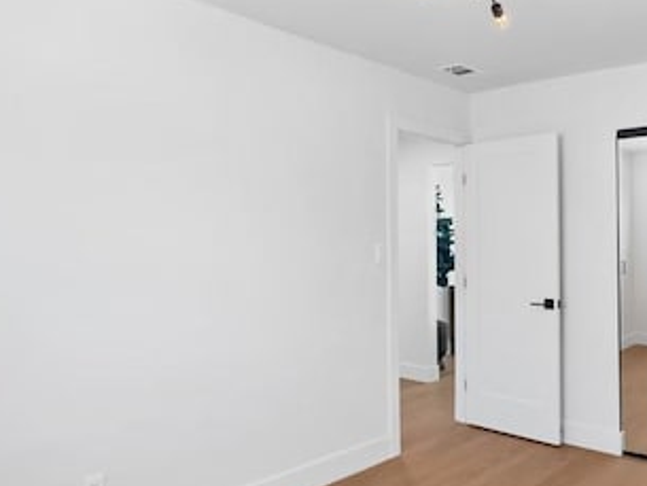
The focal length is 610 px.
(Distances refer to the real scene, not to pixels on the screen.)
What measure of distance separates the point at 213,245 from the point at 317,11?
4.14 ft

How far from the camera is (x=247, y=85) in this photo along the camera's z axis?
130 inches

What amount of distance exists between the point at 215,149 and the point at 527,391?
259 cm

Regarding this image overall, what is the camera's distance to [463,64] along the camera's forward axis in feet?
12.6

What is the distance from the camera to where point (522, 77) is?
13.4 feet

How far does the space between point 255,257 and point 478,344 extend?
1962 mm

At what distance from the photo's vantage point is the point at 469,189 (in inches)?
177

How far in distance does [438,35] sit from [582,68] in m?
1.18

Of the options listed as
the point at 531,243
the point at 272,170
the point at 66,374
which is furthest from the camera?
the point at 531,243

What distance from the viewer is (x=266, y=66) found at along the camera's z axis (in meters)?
3.39

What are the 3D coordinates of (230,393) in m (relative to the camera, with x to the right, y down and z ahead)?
(-0.43, 0.75, 3.23)

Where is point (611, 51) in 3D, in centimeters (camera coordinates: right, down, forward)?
(173, -115, 340)

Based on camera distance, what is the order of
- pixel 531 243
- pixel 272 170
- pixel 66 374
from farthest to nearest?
pixel 531 243 → pixel 272 170 → pixel 66 374

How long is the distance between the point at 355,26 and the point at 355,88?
0.58m

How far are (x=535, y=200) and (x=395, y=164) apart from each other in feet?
3.28

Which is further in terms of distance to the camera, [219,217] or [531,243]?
[531,243]

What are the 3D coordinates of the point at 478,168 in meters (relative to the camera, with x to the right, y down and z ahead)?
(1.17, -0.56, 4.42)

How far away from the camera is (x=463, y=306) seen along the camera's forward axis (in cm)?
453

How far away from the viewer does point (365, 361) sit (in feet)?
12.7

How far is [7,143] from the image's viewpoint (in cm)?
262

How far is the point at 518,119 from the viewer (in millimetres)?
4310

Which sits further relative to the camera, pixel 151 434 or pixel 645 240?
pixel 645 240

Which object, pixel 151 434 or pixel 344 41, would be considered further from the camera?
pixel 344 41
